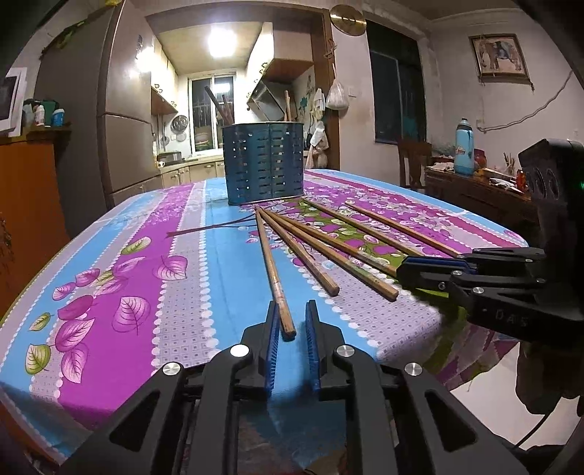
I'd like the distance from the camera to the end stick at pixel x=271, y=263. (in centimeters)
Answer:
18.0
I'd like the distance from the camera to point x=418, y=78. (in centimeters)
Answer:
156.3
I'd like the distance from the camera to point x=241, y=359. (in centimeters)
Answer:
7.2
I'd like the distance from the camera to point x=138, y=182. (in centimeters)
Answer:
91.3
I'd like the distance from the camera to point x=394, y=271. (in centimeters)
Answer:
16.5
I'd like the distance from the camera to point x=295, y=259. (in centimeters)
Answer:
19.5
